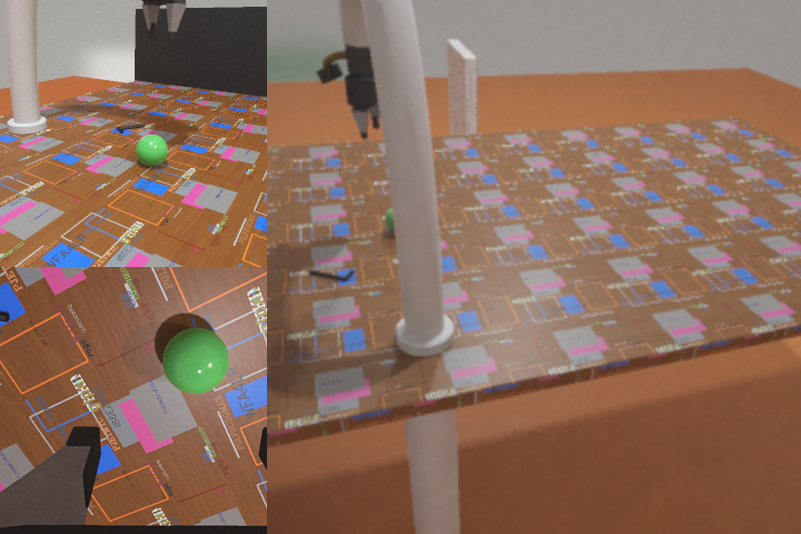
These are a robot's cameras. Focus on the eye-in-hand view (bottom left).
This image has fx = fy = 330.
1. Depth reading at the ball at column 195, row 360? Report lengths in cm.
25.9 cm
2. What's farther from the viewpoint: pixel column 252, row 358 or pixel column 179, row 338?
pixel column 252, row 358
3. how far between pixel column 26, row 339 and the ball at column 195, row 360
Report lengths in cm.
16.2 cm
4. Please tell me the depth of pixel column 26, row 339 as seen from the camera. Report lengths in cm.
31.8 cm
